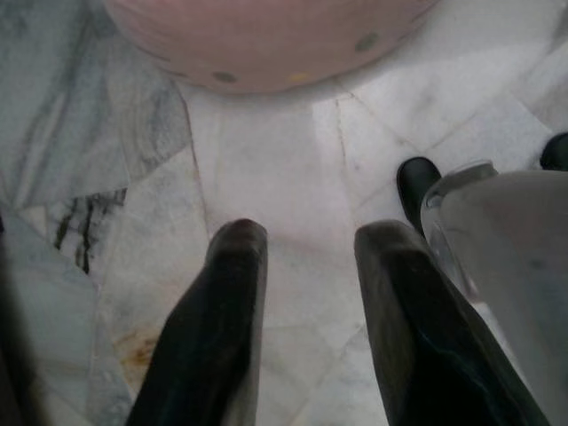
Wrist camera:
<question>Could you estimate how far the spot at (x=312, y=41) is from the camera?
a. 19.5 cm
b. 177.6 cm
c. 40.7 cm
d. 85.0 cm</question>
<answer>c</answer>
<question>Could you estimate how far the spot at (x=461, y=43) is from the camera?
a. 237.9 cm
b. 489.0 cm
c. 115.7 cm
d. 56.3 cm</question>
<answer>d</answer>
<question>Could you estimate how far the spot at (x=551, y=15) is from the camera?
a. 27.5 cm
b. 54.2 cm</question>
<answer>b</answer>
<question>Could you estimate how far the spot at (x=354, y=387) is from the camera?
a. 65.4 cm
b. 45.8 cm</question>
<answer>a</answer>
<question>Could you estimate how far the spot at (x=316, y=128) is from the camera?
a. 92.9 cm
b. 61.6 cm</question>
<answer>b</answer>
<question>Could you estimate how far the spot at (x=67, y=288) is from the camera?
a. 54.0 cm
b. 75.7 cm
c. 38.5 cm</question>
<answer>b</answer>
